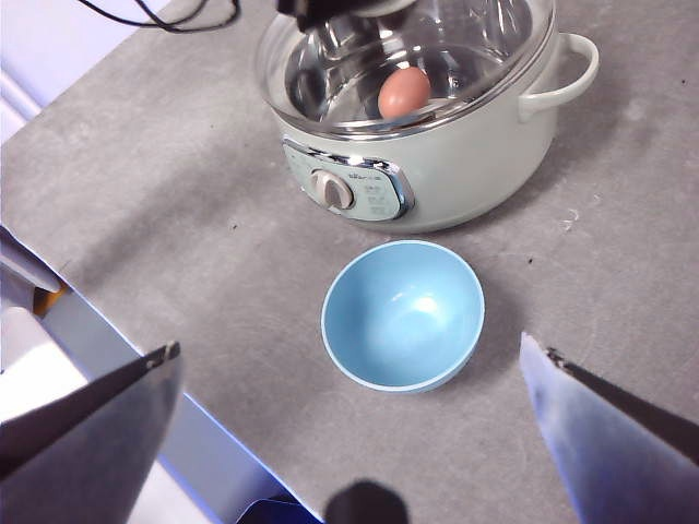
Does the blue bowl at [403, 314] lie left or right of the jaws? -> right
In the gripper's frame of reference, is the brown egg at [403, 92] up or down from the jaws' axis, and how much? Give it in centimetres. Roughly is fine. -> up by 5 cm
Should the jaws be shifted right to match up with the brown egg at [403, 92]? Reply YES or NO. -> YES
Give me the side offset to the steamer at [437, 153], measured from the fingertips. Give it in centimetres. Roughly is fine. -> right by 6 cm
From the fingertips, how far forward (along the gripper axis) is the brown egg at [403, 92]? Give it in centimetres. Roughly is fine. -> 35 cm
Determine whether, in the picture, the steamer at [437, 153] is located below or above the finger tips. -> above
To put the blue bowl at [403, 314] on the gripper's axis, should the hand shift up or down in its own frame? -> down
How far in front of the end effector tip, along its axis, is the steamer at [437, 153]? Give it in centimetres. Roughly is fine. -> 24 cm
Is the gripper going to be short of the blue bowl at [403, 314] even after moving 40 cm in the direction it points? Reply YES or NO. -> NO
